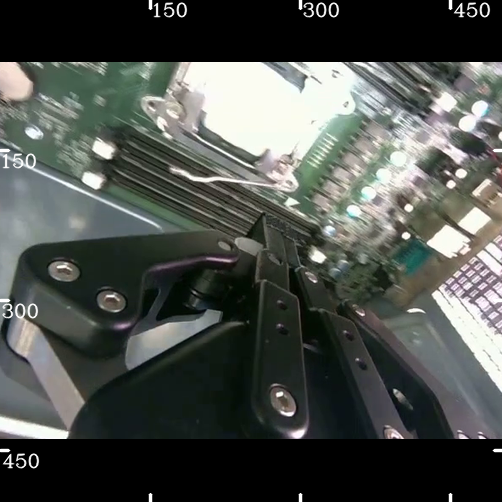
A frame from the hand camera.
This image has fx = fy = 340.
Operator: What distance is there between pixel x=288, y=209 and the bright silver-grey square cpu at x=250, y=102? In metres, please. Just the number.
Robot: 0.075
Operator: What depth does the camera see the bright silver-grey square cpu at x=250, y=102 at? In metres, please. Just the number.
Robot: 0.184
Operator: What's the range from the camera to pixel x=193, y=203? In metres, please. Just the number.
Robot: 0.223
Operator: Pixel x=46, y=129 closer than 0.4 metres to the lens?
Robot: Yes
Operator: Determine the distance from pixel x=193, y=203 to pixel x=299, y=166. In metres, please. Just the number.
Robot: 0.073
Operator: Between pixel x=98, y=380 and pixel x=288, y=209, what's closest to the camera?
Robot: pixel x=98, y=380
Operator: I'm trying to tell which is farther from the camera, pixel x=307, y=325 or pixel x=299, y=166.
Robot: pixel x=299, y=166
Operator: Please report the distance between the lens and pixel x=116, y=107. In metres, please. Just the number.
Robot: 0.189
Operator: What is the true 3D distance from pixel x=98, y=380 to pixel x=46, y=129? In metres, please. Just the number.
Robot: 0.182
